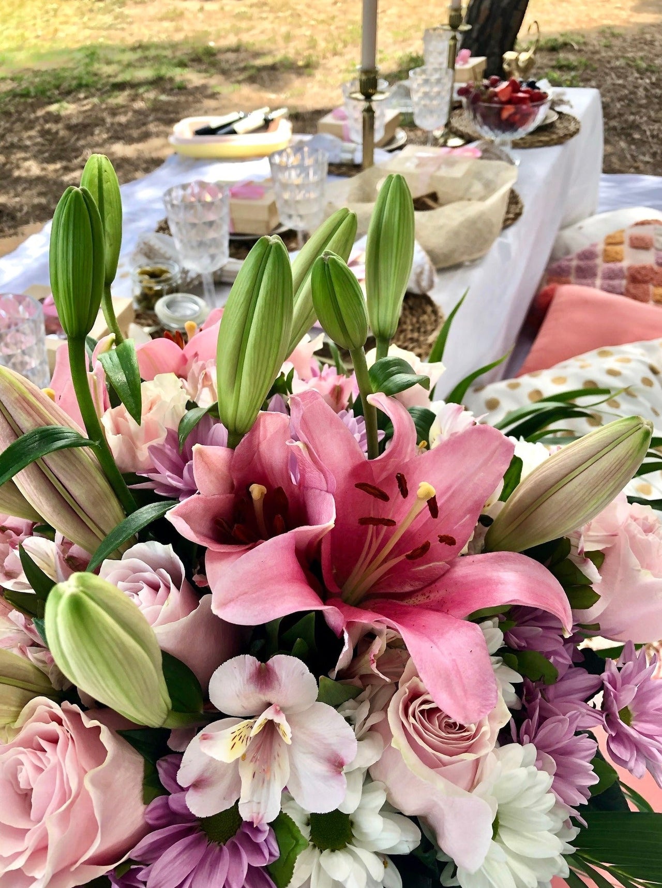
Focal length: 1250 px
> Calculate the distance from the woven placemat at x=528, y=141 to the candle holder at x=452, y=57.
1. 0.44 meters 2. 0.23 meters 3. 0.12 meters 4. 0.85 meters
2.
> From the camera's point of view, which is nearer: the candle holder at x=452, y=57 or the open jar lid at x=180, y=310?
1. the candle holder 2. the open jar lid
2.
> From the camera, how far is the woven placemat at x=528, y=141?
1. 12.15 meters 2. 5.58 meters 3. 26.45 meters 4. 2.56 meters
4.
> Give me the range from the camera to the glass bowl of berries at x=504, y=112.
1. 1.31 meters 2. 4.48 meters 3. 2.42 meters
3.
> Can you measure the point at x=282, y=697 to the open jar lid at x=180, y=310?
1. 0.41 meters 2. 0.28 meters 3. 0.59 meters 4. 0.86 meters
4.
